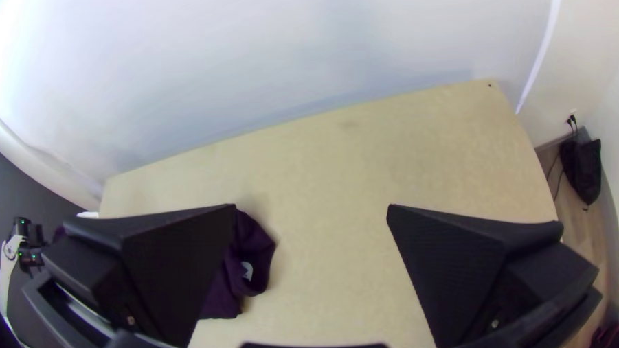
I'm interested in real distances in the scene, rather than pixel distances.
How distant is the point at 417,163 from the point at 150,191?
0.617m

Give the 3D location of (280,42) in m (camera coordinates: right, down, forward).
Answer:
(-0.053, -0.233, 0.371)

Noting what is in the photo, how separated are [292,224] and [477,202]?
11.08 inches

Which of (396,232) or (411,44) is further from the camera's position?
(411,44)

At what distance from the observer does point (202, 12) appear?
295 millimetres

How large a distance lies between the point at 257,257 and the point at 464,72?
57.8 cm

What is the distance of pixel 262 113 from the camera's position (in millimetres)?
535

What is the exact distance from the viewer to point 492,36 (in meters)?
0.330

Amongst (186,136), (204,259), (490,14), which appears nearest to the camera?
(204,259)

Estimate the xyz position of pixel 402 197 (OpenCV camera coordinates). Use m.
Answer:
(0.133, 0.036, 0.320)

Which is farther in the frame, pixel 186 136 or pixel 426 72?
pixel 186 136

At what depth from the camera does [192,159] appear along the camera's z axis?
1.651ft

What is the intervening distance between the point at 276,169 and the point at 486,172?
1.139 ft

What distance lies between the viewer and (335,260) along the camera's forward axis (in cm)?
31.7

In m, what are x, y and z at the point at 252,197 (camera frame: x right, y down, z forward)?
(-0.100, 0.042, 0.406)

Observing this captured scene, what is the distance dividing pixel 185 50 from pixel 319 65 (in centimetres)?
26.7

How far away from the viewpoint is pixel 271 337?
29.5cm

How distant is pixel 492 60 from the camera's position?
388 mm

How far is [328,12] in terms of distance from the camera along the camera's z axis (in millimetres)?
320

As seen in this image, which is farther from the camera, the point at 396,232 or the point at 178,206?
the point at 178,206

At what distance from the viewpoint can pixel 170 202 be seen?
1.559 ft

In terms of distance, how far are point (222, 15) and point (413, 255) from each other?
0.414 metres

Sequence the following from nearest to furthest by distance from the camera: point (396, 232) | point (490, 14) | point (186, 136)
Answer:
point (396, 232) < point (490, 14) < point (186, 136)
